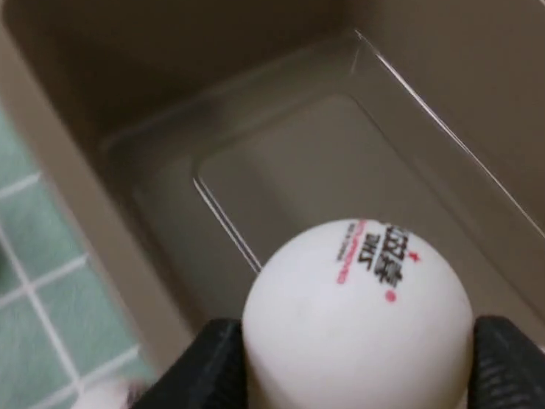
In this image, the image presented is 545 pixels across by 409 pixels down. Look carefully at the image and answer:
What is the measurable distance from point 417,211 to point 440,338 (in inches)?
9.06

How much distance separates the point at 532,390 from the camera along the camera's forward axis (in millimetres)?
86

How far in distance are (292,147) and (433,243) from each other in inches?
3.36

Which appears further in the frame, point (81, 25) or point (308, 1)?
point (308, 1)

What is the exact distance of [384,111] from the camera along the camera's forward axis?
35.7cm

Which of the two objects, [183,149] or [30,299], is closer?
[30,299]

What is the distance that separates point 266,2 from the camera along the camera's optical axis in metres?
0.337

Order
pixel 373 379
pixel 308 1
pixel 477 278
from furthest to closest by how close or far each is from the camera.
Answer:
pixel 308 1 > pixel 477 278 > pixel 373 379

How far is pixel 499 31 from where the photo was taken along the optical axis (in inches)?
12.08

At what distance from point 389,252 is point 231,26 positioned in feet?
0.813

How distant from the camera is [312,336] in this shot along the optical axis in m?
0.101

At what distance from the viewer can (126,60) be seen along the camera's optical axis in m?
0.310

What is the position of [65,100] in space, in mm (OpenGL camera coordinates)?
(-84, 43, -284)

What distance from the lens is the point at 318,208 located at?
0.322m

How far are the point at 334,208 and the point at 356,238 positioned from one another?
0.693 feet

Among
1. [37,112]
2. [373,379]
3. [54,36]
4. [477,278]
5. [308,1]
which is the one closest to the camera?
[373,379]

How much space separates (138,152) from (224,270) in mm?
74

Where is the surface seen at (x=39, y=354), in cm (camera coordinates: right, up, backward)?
(-9.2, -6.0, -27.9)

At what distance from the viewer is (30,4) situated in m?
0.264

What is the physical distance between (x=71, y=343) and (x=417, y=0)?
0.234 meters

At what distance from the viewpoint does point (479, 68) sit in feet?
1.068

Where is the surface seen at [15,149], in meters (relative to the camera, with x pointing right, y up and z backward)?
(-0.119, 0.026, -0.324)

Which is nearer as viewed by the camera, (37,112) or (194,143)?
(37,112)
